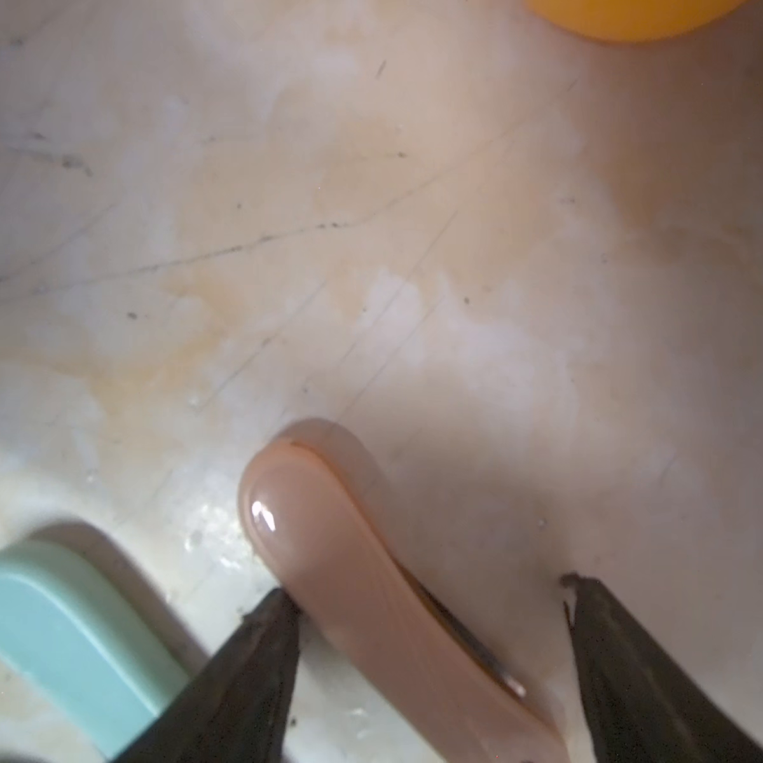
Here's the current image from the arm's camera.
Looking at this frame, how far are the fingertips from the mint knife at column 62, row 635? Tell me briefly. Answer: 78 millimetres away.
